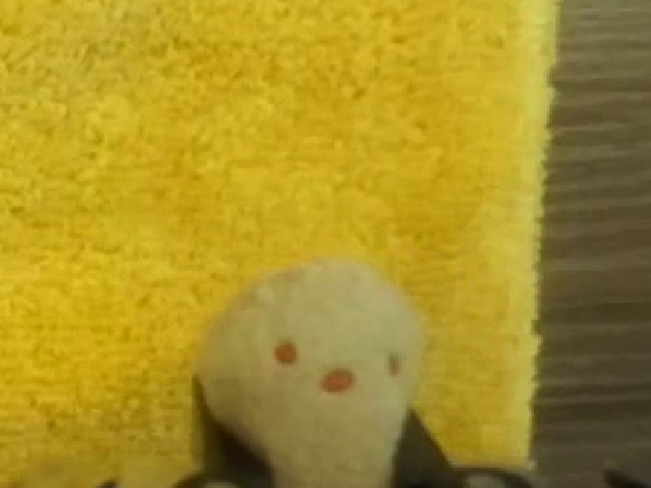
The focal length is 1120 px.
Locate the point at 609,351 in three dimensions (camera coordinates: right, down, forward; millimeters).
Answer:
(56, 22, 240)

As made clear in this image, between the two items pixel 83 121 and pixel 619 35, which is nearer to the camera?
pixel 83 121

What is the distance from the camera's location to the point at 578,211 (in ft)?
0.79

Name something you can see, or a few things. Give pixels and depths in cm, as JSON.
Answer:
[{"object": "potato", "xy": [314, 369], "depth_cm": 14.4}]

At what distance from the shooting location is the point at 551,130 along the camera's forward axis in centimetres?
23.8

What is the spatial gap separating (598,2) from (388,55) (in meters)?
0.05

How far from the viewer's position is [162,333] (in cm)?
20.6

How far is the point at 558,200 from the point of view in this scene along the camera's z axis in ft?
0.78

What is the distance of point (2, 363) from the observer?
0.654ft

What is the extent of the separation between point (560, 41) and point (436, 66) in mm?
33

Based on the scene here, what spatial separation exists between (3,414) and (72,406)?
13 mm

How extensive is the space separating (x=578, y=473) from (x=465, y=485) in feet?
0.37

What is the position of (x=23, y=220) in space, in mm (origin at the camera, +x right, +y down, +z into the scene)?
(-55, -5, 201)

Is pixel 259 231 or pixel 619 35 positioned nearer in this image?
pixel 259 231

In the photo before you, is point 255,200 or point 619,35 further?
point 619,35

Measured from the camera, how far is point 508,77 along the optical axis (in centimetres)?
22.2

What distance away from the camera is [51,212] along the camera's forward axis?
0.20 meters

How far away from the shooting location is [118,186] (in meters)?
0.20
